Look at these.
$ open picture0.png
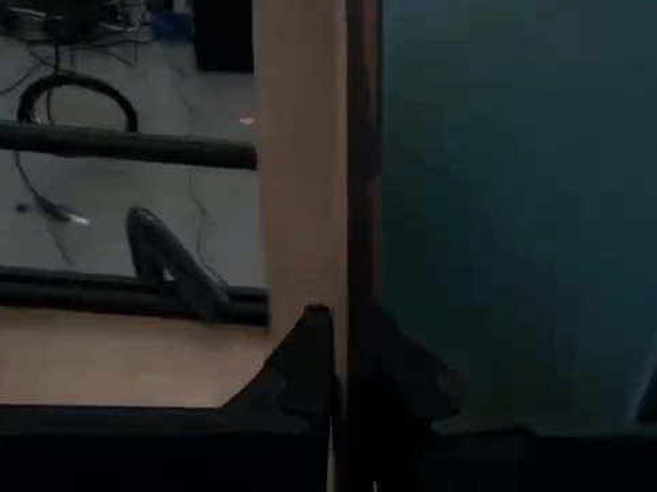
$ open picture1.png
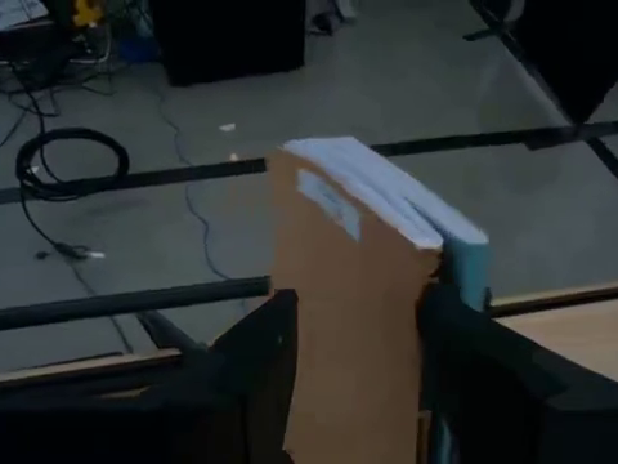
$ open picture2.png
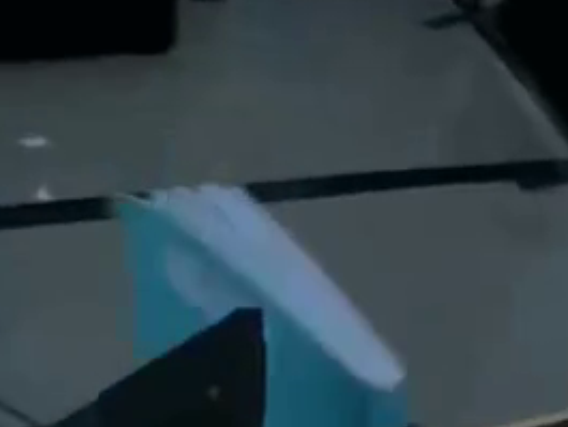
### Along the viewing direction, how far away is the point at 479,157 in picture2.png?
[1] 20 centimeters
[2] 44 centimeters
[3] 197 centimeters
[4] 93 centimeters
[3] 197 centimeters

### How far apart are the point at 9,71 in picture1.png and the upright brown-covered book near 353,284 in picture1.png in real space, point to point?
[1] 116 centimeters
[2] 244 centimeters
[2] 244 centimeters

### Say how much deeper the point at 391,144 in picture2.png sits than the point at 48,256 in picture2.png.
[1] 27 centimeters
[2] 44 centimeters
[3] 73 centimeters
[2] 44 centimeters

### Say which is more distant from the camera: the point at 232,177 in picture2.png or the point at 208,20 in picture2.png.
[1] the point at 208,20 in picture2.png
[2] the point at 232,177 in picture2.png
[1] the point at 208,20 in picture2.png

